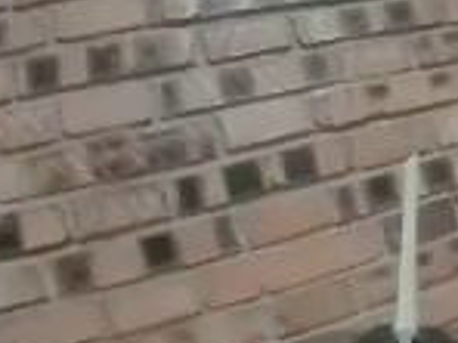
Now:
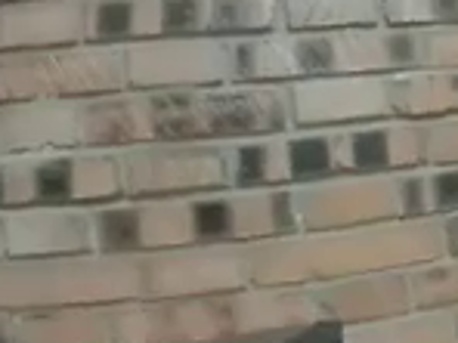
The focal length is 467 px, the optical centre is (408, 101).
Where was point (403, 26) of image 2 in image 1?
[316, 46]
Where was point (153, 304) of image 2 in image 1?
[115, 341]
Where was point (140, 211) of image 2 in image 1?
[90, 253]
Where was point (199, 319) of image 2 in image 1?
out of view
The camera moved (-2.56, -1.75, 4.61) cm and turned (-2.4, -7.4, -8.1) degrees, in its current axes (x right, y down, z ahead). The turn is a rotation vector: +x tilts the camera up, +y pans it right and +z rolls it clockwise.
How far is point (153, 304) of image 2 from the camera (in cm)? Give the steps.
Match in image 1: (115, 341)
Lens distortion: too large to triangulate
Depth: about 48.2 cm
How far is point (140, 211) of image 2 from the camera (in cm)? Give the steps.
Match in image 1: (90, 253)
Lens distortion: too large to triangulate
Depth: about 49.2 cm
